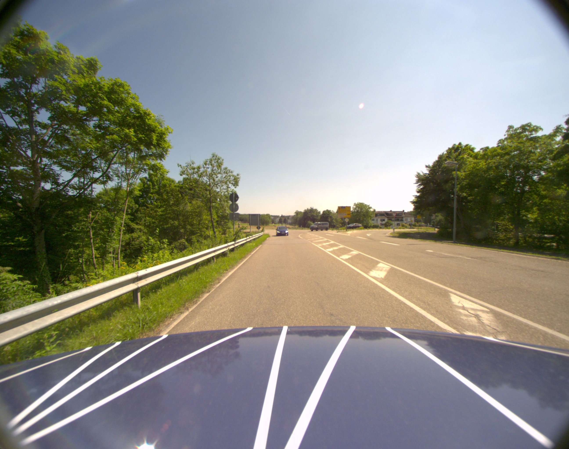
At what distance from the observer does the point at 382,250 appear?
12.1 metres

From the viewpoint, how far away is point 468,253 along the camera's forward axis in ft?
33.1

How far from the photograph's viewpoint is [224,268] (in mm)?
7209

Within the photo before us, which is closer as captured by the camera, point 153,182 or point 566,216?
point 566,216

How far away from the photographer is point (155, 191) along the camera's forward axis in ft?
106

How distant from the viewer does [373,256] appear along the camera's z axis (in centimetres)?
1006

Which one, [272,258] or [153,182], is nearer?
[272,258]

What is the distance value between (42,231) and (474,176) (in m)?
27.8

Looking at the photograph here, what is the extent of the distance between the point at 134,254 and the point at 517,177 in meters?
45.0

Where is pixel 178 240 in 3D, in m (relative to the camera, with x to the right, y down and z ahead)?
(-10.67, 1.40, 19.87)

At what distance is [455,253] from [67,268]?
60.4 feet

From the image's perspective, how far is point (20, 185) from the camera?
27.0 feet

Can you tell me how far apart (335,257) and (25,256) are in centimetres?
1300

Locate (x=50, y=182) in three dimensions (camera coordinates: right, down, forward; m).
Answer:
(-11.23, -2.13, 9.56)

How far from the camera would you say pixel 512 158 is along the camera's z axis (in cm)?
1493

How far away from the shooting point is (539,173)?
53.7 feet

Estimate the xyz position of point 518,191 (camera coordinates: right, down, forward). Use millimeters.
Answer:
(18443, -2823, 15831)

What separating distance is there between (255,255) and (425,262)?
7.95 metres

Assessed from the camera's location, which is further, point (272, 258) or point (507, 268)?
point (272, 258)

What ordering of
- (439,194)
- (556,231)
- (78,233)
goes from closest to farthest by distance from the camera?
(78,233)
(556,231)
(439,194)

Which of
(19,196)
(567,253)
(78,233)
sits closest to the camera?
(19,196)

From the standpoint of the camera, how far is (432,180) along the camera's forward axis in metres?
23.2

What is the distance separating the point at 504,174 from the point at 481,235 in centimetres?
658
